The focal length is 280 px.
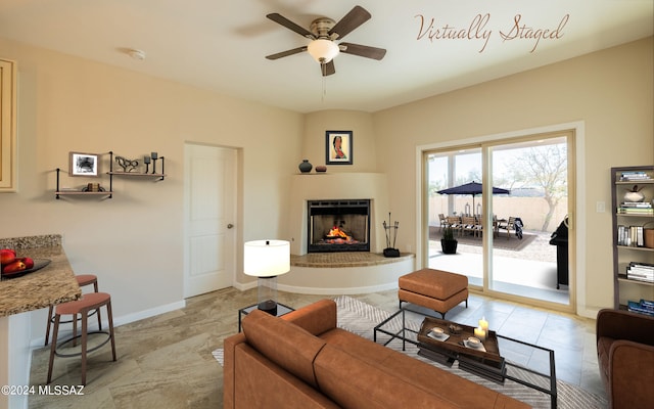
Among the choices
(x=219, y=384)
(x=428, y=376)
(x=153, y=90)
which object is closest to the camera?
(x=428, y=376)

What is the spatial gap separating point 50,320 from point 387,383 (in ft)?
10.2

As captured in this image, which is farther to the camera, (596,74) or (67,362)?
(596,74)

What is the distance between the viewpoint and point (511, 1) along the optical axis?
221cm

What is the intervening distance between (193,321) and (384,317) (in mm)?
2199

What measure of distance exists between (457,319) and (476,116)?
2.69m

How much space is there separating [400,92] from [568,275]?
3216 millimetres

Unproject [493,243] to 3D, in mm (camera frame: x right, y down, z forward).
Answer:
(2323, 550, 3982)

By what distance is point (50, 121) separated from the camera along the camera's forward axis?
9.31 feet

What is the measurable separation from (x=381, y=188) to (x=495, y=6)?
2.97 m

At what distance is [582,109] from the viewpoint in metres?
3.18

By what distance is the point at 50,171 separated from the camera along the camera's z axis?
112 inches

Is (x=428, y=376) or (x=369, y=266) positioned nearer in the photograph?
(x=428, y=376)

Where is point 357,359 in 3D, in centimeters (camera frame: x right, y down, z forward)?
(12, 62, 114)

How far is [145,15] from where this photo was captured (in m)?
2.36

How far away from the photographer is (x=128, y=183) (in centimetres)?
329

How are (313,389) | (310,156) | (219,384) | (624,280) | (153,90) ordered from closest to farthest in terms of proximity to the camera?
1. (313,389)
2. (219,384)
3. (624,280)
4. (153,90)
5. (310,156)

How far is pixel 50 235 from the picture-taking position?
111 inches

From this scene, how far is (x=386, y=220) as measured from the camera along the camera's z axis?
492 cm

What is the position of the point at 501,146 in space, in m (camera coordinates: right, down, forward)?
(2.38, -0.79, 3.88)

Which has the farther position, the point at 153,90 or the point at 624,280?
the point at 153,90

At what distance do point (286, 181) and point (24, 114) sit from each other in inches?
124

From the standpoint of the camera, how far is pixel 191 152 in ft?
13.2
